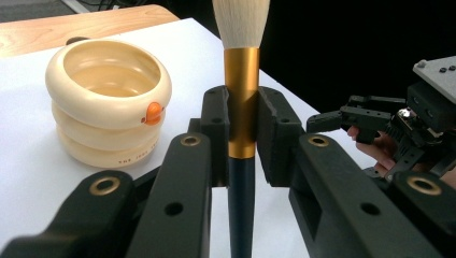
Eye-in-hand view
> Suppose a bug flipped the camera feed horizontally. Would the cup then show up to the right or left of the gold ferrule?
right
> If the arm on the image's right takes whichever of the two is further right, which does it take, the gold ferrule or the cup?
the gold ferrule
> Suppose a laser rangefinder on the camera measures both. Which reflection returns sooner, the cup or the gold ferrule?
the gold ferrule
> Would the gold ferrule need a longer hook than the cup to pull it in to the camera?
no
